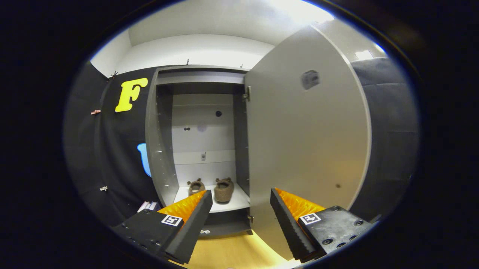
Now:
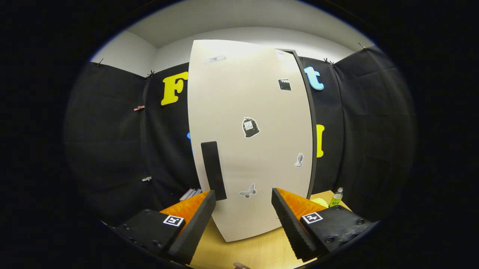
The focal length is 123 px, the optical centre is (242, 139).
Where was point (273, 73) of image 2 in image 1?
moved
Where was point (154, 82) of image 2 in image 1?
[113, 85]
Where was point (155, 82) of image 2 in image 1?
[115, 85]
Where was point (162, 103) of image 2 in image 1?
[116, 109]
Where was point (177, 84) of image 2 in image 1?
[133, 91]
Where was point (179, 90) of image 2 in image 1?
[134, 98]
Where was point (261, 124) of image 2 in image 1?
moved
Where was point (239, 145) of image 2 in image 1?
moved
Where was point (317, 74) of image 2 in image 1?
hidden
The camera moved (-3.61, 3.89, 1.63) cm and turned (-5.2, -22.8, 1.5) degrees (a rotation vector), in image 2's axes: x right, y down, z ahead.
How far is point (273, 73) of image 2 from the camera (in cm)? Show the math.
In image 1: it moved, so can't triangulate
Estimated depth ≈ 30.8 cm
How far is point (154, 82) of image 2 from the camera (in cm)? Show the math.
In image 1: (113, 85)
Lens distortion: too large to triangulate
Estimated depth ≈ 82.2 cm
